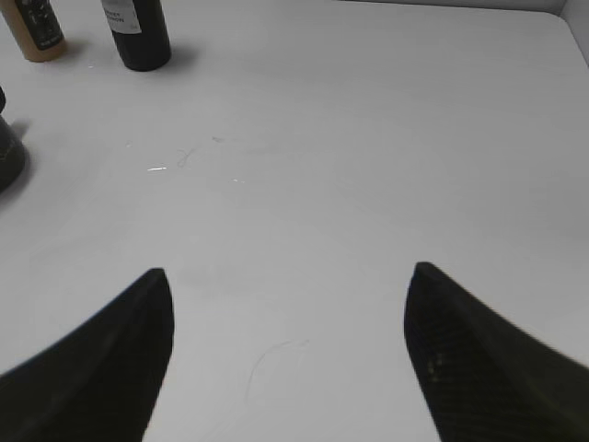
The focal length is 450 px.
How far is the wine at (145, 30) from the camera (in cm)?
49.2
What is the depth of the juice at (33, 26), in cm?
49.8
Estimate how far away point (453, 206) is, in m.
0.400
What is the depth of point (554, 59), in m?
0.536
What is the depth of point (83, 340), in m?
0.083
